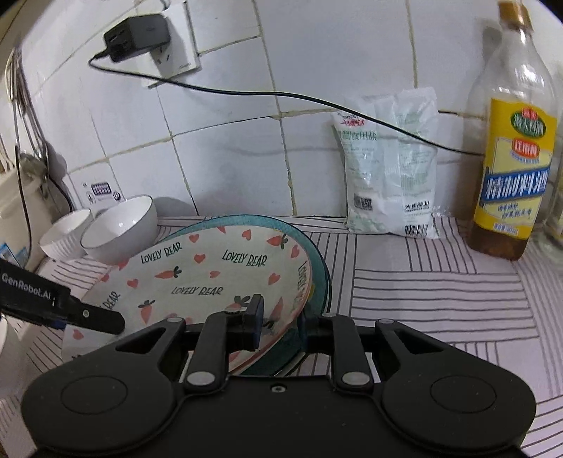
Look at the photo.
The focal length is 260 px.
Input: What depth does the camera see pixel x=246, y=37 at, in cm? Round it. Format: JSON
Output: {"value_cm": 20}
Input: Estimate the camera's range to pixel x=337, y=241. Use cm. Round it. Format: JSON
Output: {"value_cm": 27}
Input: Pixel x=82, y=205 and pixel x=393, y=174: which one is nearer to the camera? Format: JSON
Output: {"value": "pixel x=393, y=174"}
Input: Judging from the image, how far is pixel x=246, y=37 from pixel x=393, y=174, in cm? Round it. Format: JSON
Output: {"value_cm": 20}
